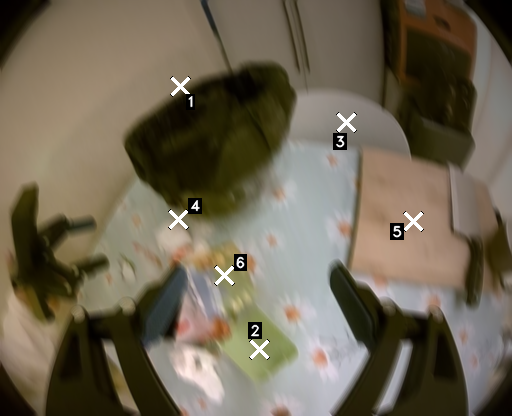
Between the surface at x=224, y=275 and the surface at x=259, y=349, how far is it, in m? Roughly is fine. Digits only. 0.11
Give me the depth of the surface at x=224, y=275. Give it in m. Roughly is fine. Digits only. 0.24
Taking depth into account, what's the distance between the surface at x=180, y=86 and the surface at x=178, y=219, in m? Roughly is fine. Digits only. 0.58
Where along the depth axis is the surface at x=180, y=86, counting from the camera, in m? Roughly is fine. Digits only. 0.62
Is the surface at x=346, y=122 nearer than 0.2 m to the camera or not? no
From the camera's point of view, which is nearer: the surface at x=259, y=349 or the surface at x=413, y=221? surface at x=259, y=349
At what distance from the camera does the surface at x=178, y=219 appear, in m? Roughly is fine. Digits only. 0.38
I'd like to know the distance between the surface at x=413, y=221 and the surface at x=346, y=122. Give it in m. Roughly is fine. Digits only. 0.27
